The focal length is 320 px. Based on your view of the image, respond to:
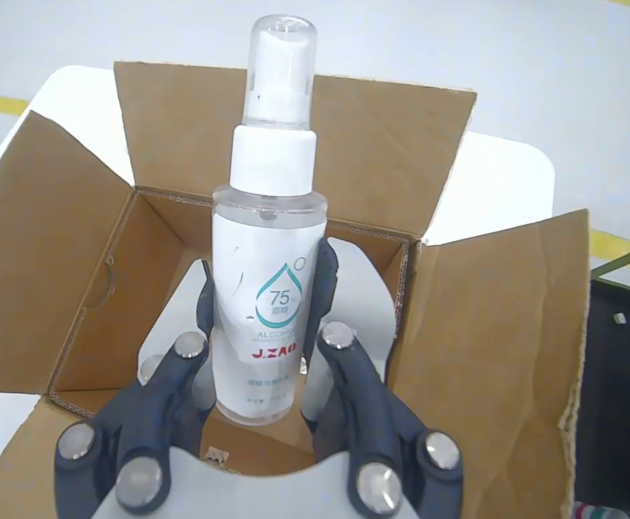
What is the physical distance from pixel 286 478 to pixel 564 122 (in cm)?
155.8

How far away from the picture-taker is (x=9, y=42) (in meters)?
1.41

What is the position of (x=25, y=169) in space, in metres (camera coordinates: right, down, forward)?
(-0.231, -0.072, 0.219)

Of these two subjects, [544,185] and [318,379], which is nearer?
[318,379]

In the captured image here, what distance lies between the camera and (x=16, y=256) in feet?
0.71

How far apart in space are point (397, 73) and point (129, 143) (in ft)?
4.13

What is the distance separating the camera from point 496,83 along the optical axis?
127.4cm

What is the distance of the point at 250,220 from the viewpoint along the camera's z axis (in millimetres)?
99

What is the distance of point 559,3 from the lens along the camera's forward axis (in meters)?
1.40

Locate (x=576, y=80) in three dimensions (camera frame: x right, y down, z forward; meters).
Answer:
(0.980, -0.672, 1.279)

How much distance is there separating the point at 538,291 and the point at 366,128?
0.533 ft

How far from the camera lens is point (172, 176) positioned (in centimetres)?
31.1

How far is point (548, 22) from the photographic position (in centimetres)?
137.0

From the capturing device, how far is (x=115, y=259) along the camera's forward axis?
31.2 centimetres

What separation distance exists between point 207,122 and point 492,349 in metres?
0.28

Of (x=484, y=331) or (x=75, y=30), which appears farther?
(x=75, y=30)

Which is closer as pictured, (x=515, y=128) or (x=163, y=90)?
(x=163, y=90)

